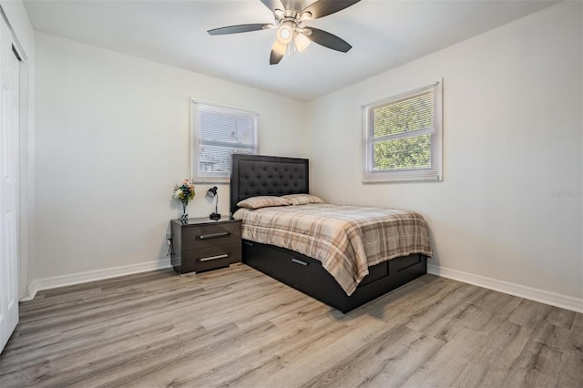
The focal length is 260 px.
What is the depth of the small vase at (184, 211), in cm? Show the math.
Endpoints: (185, 200), (184, 221)
Physical size: about 27.5 cm
Size in pixels = sqrt((185 - 184)^2 + (221 - 200)^2) = 21 px
Depth = focal length * physical size / size in pixels = 260 * 27.5 / 21 = 340.5 cm
